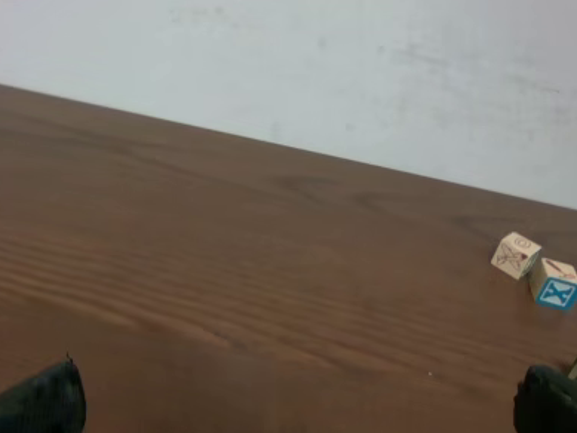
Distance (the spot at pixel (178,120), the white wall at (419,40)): 12.2 inches
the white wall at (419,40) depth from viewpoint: 21.2 inches
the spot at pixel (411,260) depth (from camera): 17.6 inches
